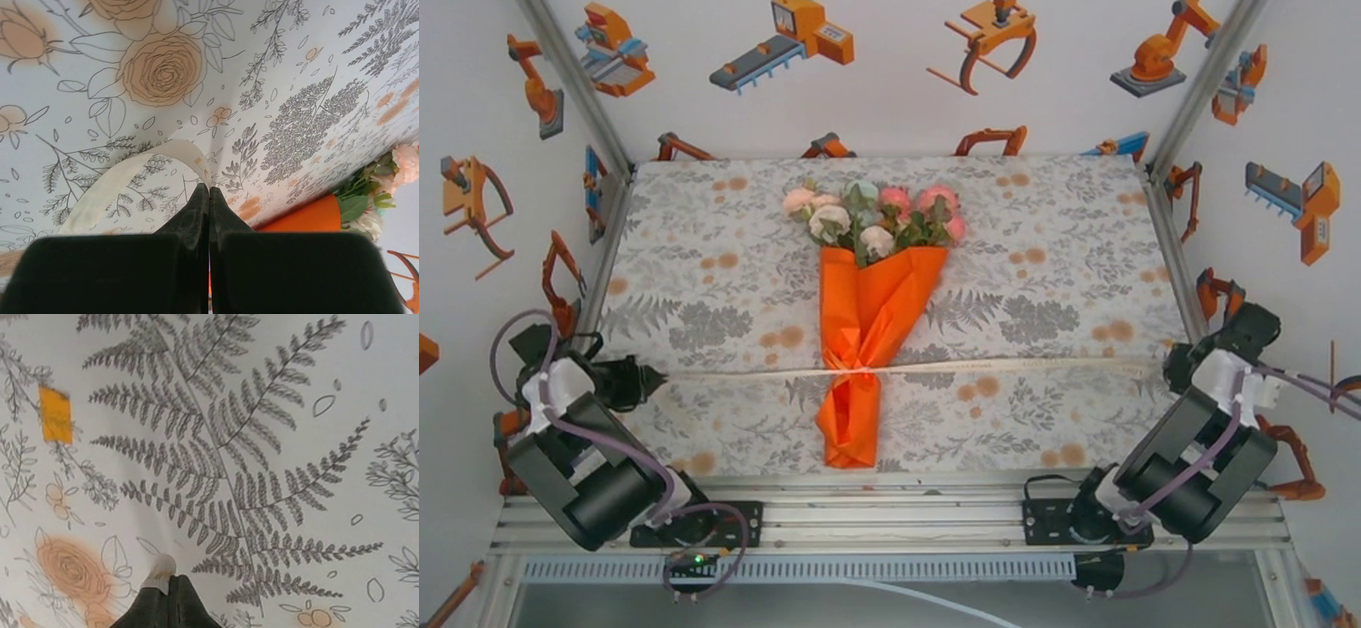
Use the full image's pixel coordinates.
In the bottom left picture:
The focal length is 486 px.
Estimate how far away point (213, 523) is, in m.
0.186
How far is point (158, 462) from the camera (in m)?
0.181
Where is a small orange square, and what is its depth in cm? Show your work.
Location: (54, 414)
Edge pixels: (54, 389), (57, 443)
Span in the image = √((57 - 54)² + (443 - 389)²) = 54 px
Real span ≈ 2.2 cm
Depth = focal length · real span / span in the image = 486 · 2.2 / 54 = 19.8 cm
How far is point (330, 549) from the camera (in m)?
0.168
